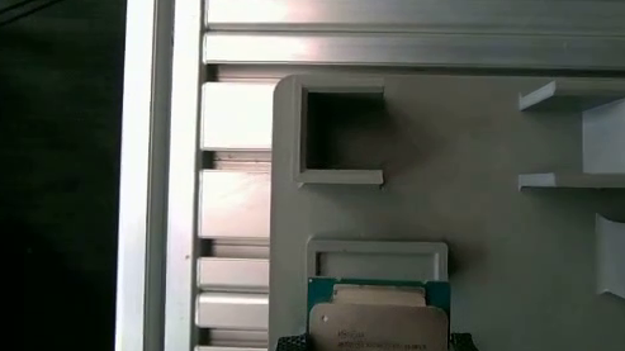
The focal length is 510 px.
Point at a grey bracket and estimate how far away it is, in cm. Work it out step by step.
Pixel: (611, 107)
Edge pixels: (582, 81), (582, 186)
Size in pixels = 186 - 81 = 105 px
Physical size ~ 3.8 cm
Depth = focal length * physical size / size in pixels = 510 * 3.8 / 105 = 18.5 cm
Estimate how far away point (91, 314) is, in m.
1.061
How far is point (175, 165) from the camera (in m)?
0.229
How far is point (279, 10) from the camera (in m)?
0.231
